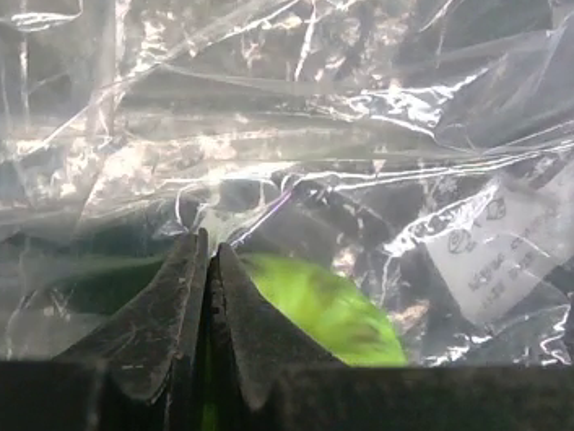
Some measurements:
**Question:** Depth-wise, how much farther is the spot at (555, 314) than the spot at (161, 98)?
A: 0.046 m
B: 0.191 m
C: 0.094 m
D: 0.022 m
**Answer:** C

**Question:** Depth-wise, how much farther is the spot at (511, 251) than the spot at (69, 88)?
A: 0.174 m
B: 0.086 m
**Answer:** B

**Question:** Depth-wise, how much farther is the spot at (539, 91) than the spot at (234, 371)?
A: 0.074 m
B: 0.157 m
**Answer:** B

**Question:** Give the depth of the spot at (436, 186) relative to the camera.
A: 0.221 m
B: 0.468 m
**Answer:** A

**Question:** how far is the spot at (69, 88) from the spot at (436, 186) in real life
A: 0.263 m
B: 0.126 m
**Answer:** B

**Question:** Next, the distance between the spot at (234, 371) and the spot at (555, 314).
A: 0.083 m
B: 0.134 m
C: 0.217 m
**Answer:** C

